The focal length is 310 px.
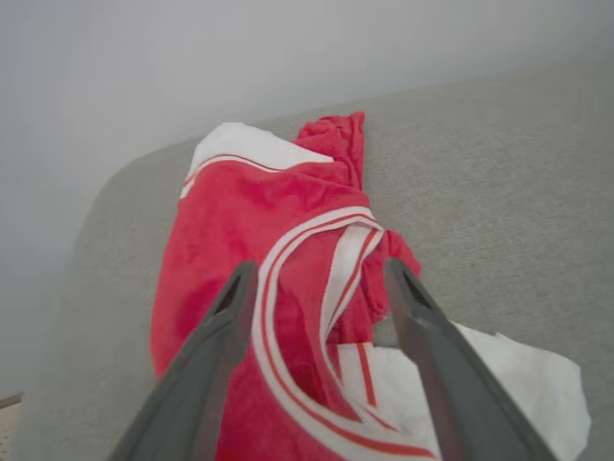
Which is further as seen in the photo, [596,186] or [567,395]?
[596,186]

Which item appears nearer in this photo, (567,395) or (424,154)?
(567,395)

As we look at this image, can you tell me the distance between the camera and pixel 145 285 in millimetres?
278

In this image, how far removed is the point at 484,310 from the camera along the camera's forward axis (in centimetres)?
18.8

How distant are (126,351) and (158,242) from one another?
100 millimetres

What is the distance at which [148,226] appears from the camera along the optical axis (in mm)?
323

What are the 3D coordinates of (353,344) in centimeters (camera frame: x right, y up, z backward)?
(2.9, -7.1, -19.7)

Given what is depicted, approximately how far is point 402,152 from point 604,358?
0.205 m

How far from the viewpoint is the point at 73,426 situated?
0.226 metres

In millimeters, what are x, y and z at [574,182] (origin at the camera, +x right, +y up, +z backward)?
(203, 36, -224)

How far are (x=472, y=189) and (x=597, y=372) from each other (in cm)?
14.1

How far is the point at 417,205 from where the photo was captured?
0.808 feet

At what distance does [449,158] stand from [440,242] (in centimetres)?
9.1

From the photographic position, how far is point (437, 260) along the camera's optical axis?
21.4 cm

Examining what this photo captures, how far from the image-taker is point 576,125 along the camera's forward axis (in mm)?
261

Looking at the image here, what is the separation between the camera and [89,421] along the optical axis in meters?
0.224

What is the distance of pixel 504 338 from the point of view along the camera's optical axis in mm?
177

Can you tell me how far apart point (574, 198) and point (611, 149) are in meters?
0.069

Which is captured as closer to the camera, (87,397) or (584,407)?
(584,407)

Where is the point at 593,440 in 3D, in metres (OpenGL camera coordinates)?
(0.142, -0.104, -0.143)

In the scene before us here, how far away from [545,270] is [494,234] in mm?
39
